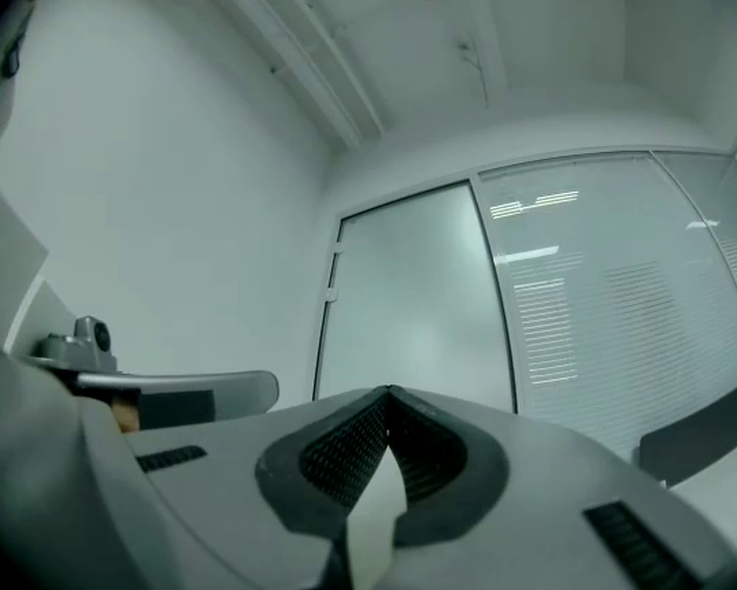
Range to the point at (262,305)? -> 113.1 centimeters
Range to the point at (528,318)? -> 63.3 centimeters
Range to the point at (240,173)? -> 105.9 centimeters
